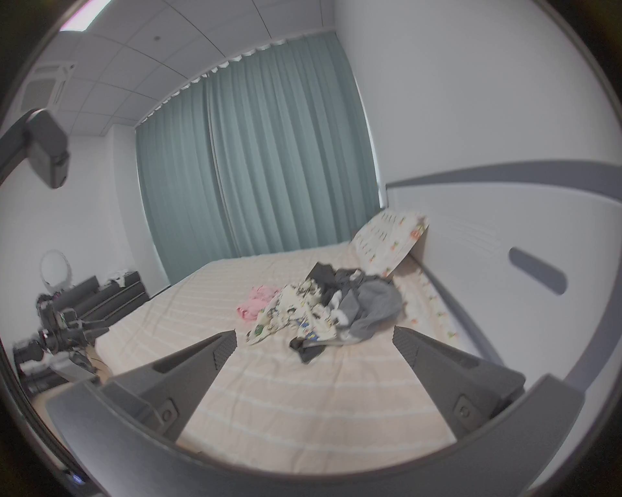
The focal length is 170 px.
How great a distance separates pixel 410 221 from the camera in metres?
0.682

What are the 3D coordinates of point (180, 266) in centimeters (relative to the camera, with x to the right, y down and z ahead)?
(-202.1, 28.2, 217.6)

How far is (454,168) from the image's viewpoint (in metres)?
0.396

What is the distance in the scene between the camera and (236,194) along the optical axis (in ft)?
5.671

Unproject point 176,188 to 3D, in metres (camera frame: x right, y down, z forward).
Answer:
(-1.813, -0.809, 1.802)

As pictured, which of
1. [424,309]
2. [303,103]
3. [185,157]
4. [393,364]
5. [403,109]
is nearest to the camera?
[393,364]

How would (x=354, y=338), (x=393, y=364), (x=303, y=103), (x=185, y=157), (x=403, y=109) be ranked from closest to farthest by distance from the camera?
(x=393, y=364) < (x=354, y=338) < (x=403, y=109) < (x=303, y=103) < (x=185, y=157)

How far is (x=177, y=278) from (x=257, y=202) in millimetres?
1953

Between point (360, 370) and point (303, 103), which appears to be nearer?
point (360, 370)

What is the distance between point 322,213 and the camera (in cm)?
169.3

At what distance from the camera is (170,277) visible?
90.13 inches

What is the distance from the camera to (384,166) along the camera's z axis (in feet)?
3.992

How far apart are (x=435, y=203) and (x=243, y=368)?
88.7 cm

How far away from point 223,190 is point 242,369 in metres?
1.850

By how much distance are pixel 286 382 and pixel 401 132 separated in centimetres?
118.8

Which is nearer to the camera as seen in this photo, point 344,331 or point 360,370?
point 360,370

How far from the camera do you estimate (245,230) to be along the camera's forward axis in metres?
1.839

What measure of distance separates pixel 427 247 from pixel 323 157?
1.322 meters

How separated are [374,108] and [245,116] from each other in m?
1.338

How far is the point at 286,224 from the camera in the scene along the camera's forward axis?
5.811 ft

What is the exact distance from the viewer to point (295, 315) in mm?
561

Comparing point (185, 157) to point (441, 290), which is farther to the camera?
point (185, 157)

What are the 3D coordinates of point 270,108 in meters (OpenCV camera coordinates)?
(-0.421, -1.478, 1.418)
